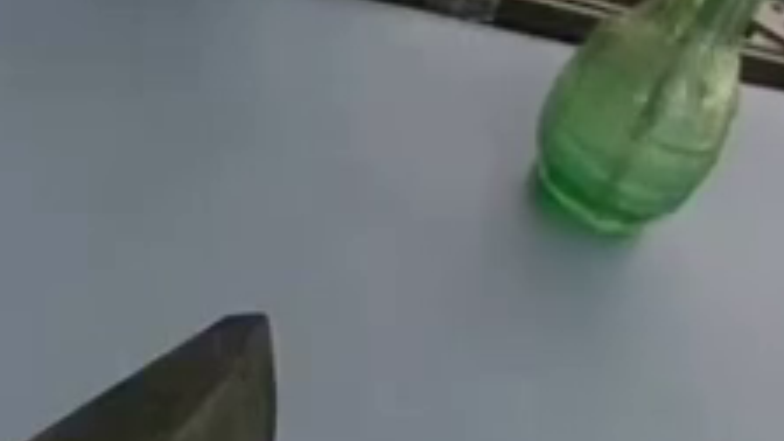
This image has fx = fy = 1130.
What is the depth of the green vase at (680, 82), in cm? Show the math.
Actual size ≈ 6.4 cm
Opposite edges: (593, 39), (737, 111)
Apparent size = √((737 - 593)² + (111 - 39)²) = 161 px
Distance from the camera = focal length × actual size / apparent size = 1130 × 6.4 / 161 = 44.9 cm
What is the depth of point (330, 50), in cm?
50.1
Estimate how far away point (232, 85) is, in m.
0.453
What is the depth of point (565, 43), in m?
0.597
